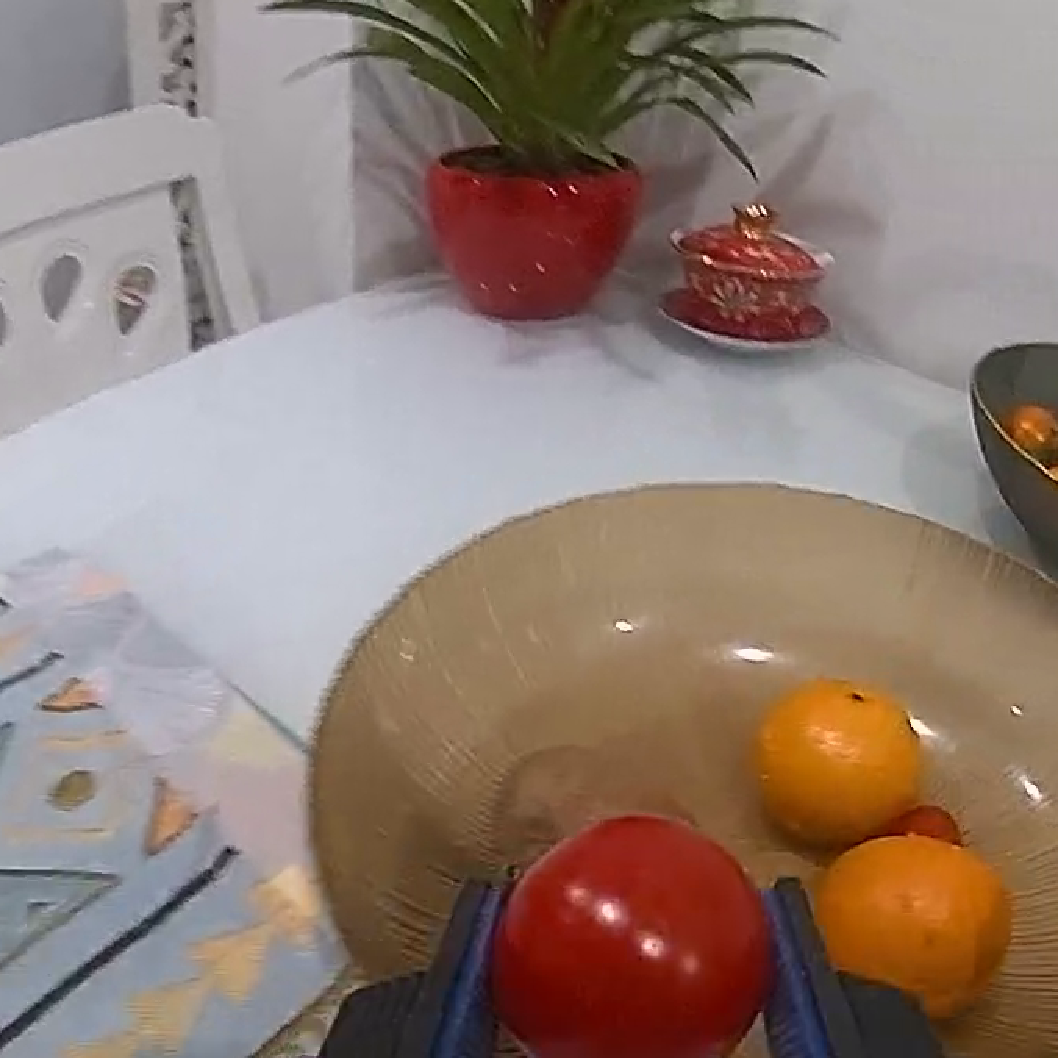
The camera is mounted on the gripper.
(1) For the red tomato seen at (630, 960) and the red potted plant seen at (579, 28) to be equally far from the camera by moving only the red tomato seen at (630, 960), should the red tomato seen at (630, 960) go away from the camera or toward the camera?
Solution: Away from the camera
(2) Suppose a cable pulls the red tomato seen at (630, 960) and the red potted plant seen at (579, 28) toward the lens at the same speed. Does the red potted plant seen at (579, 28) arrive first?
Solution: No
